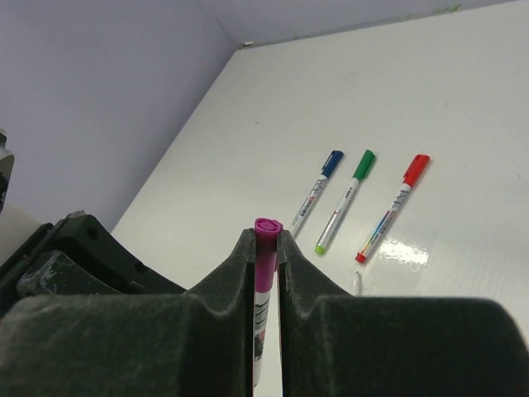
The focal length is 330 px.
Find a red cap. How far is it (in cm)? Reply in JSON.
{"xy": [419, 163], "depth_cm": 35.5}
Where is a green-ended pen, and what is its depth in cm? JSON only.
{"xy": [368, 159], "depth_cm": 39.6}
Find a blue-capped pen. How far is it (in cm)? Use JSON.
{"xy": [335, 156], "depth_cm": 42.8}
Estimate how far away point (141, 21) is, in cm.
65.7
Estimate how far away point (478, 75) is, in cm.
38.3
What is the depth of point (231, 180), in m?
0.539
